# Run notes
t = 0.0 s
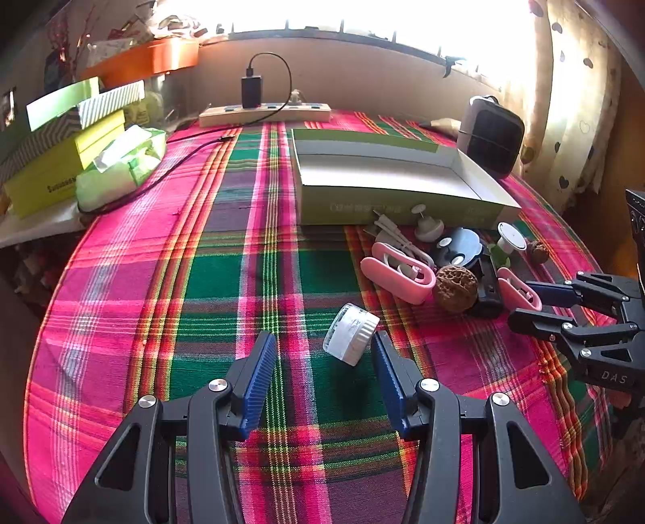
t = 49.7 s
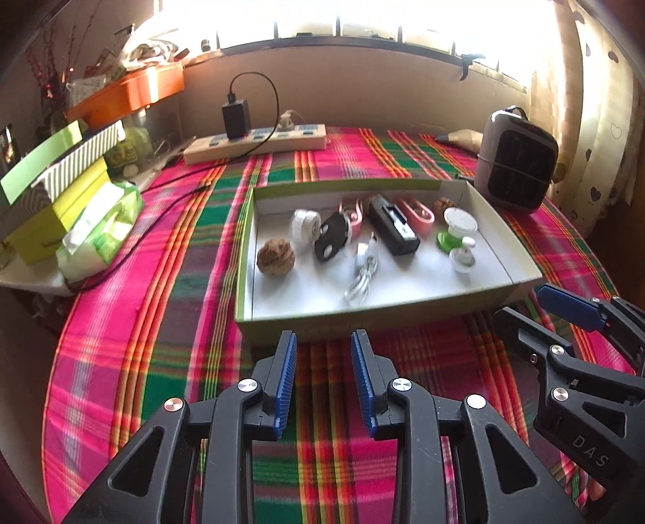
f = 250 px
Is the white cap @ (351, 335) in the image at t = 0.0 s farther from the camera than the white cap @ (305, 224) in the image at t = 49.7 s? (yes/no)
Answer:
No.
